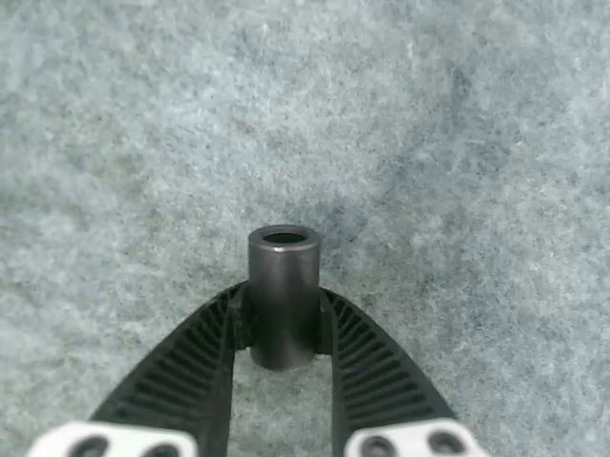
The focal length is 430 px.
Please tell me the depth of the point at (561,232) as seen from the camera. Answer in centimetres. approximately 15.5 centimetres
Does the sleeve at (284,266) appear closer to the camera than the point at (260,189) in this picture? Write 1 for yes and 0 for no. 1
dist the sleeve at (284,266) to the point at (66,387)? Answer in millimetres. approximately 75 millimetres
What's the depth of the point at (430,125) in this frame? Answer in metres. approximately 0.147 metres
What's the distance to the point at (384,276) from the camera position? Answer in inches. approximately 5.6 inches
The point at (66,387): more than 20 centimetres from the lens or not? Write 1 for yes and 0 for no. 0
